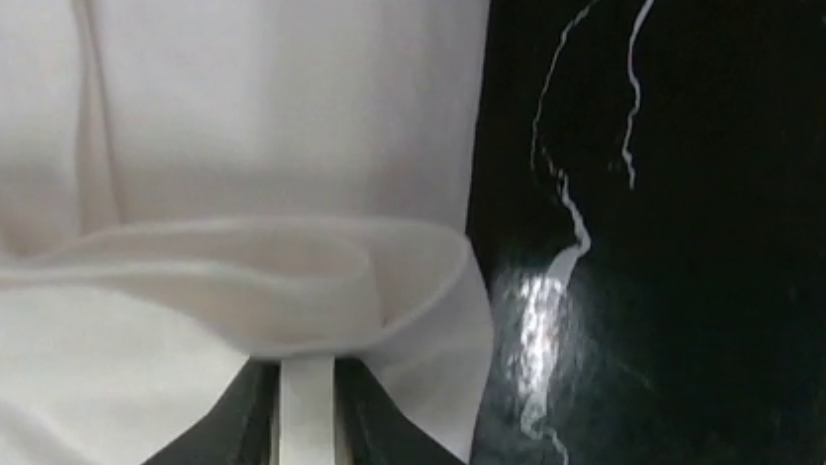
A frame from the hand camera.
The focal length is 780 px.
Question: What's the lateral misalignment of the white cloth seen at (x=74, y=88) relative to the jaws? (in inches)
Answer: For the white cloth seen at (x=74, y=88): 1.8 in to the left.

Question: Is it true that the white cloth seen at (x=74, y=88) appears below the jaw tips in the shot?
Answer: No.

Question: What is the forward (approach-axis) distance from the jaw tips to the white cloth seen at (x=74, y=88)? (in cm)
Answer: Roughly 4.7 cm.

